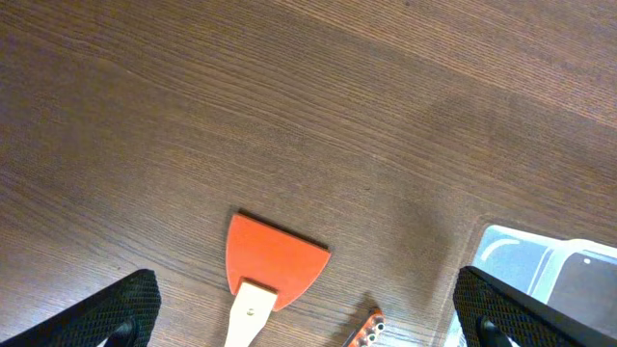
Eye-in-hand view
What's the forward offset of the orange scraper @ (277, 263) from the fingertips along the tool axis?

15.5 centimetres

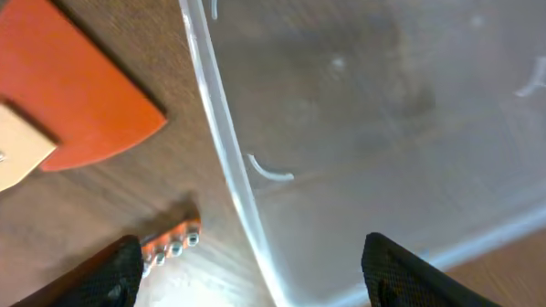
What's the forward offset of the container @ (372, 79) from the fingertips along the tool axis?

14.9 centimetres

